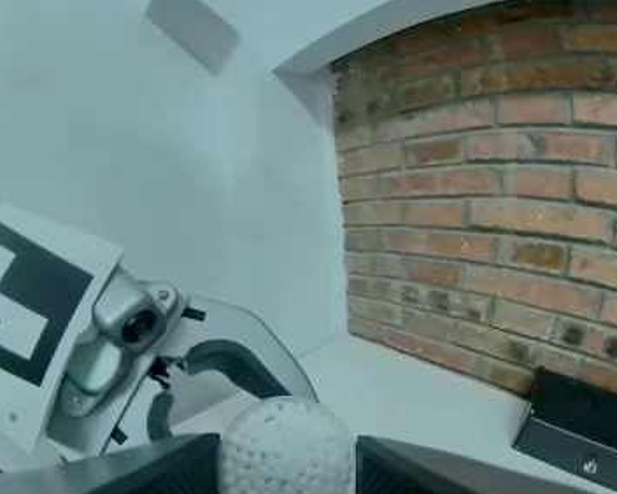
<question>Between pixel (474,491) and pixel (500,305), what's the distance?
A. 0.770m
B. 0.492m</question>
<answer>B</answer>
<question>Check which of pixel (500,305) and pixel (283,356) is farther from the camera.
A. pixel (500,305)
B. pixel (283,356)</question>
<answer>A</answer>
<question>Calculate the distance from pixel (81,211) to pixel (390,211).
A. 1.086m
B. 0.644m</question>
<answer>B</answer>
